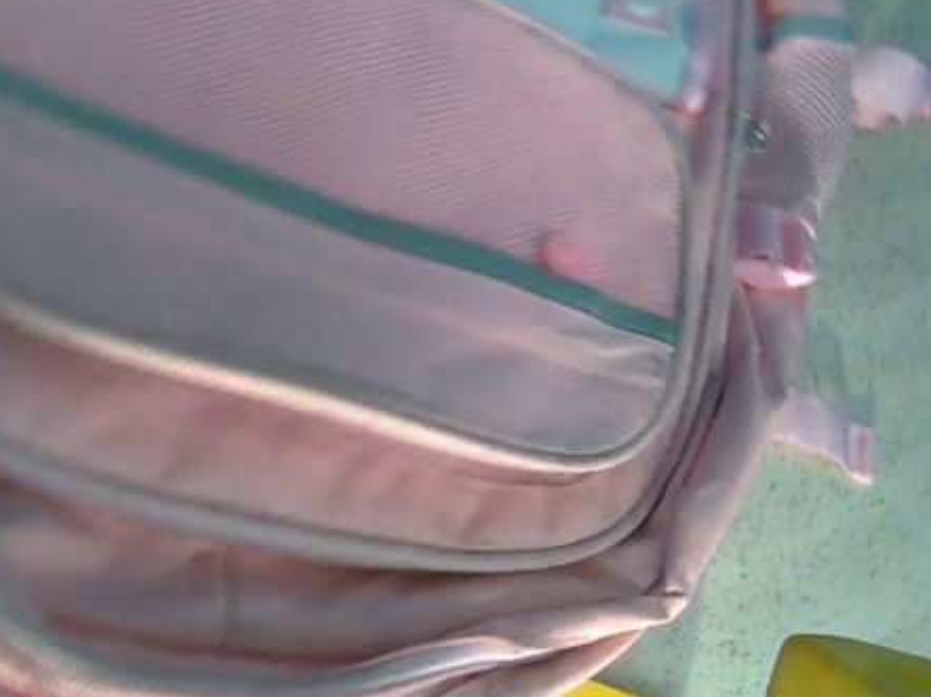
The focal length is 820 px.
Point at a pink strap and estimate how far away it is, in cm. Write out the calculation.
Location: (900, 91)
Edges: (900, 51), (900, 123)
Apparent size = 123 − 51 = 72 px
Physical size ≈ 3.0 cm
Distance from the camera = focal length × physical size ÷ apparent size = 820 × 3.0 ÷ 72 = 34.2 cm
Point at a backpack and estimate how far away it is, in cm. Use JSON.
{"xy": [258, 283], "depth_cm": 19.7}
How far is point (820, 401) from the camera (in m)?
0.366
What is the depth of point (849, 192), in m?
0.411
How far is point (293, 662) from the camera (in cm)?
18.9
